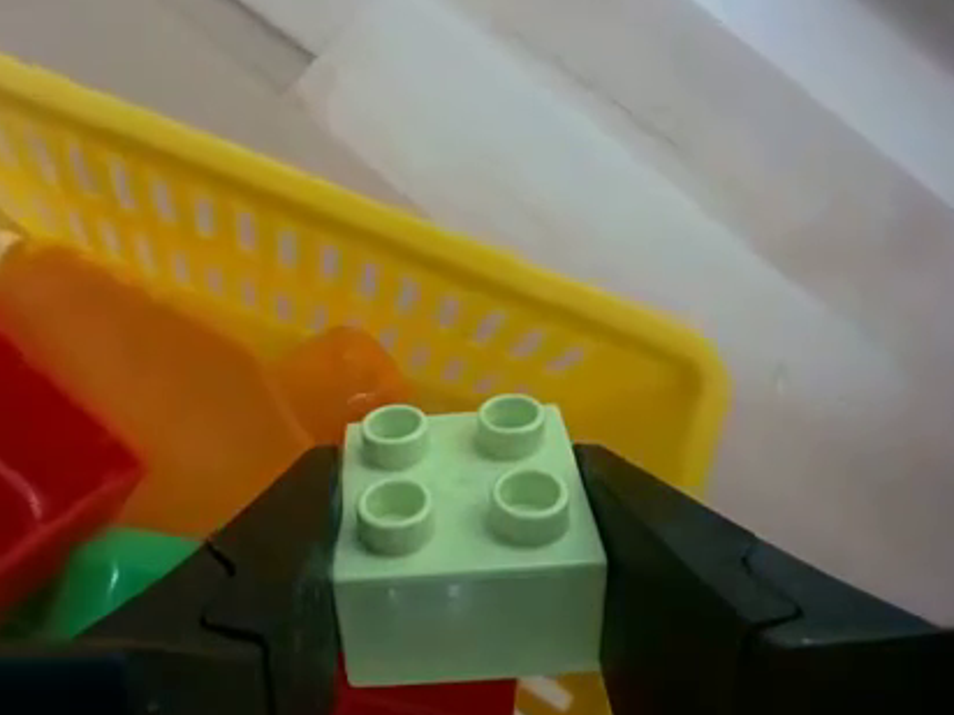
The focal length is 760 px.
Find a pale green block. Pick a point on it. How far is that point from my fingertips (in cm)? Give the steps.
Where the fingertips would meet: at (472, 490), depth: about 10.9 cm
Pale green block: at (471, 535), depth: about 8.9 cm
Ahead = object depth - fingertip depth = 8.9 - 10.9 = -2.0 cm
Right of the fingertips: about -0.2 cm
Down from the fingertips: about 0.2 cm
Straight-line distance = sqrt(ahead^2 + right^2 + down^2) = sqrt((-2.0)^2 + (-0.2)^2 + 0.2^2) = 2.0 cm
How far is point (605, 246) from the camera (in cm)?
17.4
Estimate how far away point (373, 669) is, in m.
0.09
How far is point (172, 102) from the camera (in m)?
0.17
